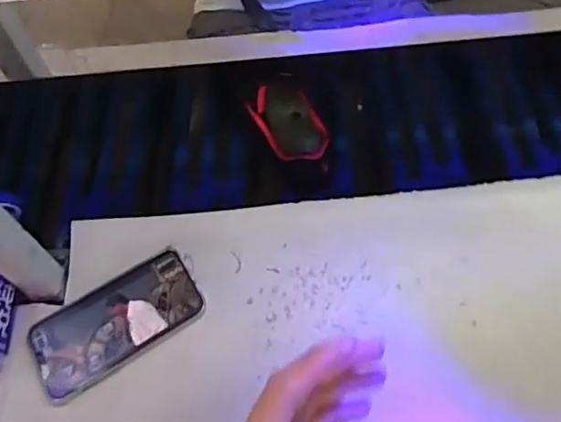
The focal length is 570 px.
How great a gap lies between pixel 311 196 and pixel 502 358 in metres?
0.249

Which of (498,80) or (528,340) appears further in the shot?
(498,80)

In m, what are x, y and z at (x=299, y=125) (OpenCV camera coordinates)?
(0.022, -0.101, 0.655)

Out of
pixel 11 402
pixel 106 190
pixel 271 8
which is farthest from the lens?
pixel 271 8

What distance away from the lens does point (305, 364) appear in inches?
12.96

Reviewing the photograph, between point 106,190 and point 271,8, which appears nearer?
point 106,190

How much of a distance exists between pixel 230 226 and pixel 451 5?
106.6 cm

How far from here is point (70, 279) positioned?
617 millimetres

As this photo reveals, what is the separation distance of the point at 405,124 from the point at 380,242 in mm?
224

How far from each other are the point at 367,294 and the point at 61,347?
0.982ft

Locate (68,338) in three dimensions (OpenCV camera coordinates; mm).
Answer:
(-205, 117, 585)

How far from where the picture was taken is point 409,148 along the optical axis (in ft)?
2.435

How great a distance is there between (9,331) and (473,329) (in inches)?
17.37

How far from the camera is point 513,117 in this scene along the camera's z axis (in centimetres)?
73.8

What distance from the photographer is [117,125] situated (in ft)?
2.566

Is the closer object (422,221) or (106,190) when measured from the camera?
(422,221)

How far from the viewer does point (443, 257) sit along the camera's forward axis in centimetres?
60.3

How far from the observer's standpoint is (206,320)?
0.589 metres

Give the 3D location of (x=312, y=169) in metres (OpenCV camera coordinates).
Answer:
(0.038, -0.052, 0.669)

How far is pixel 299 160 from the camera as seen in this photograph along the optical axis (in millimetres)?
672

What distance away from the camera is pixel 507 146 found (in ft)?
2.354

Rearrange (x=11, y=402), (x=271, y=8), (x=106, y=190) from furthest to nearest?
(x=271, y=8)
(x=106, y=190)
(x=11, y=402)

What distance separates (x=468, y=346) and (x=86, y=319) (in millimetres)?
374
